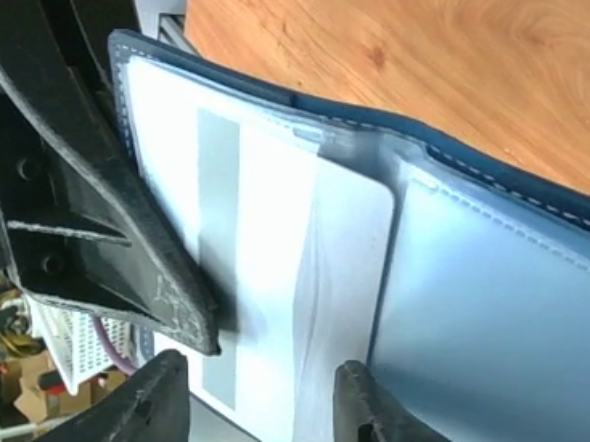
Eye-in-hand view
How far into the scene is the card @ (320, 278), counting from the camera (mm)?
I'd say 139 millimeters.
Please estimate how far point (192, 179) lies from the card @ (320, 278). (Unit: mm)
Approximately 40 millimeters.
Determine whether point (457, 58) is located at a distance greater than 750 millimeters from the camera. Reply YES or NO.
NO.
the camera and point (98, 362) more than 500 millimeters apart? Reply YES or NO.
YES.
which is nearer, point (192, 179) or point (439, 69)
Pretty sure it's point (192, 179).
